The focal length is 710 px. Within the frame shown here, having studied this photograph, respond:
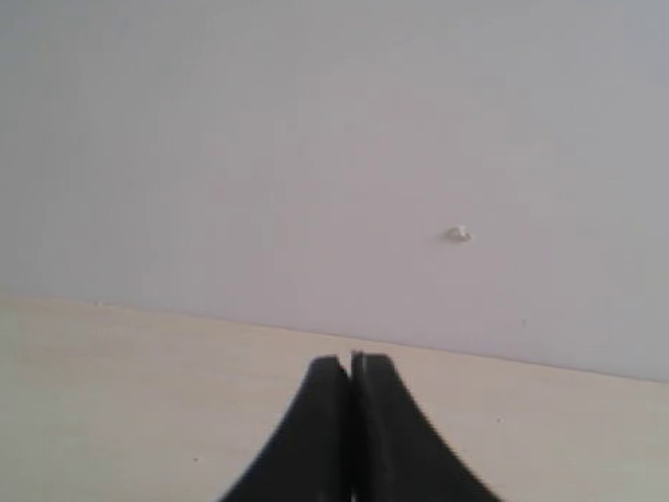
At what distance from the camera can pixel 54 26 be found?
0.599 meters

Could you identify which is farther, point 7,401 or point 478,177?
point 478,177

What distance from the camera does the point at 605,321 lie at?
2.370 ft

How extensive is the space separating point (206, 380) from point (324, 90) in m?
0.270

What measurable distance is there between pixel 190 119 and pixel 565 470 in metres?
0.427

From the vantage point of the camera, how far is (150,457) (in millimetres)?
508

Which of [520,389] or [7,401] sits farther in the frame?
[520,389]

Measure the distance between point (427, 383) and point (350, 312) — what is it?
0.343ft

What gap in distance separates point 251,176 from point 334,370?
0.557 metres

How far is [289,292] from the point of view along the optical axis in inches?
27.82

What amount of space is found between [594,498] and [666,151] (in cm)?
31.4

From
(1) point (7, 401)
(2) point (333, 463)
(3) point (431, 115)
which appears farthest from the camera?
(3) point (431, 115)

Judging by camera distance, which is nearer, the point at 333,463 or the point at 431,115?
the point at 333,463

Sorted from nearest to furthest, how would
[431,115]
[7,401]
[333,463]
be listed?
[333,463] → [7,401] → [431,115]

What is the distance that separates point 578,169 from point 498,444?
25.9 cm

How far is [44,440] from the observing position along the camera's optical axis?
51.1 cm

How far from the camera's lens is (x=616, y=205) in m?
0.671

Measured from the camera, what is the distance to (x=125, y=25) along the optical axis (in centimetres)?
59.8

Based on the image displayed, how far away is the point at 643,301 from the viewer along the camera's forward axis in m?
0.713

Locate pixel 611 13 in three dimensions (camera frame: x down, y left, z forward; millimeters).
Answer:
(-200, -234, 597)

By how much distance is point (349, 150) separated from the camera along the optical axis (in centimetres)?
64.6

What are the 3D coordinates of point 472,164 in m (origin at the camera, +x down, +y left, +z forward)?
(-0.080, -0.127, 0.653)

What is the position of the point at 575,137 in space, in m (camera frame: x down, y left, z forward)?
(-0.103, -0.218, 0.643)
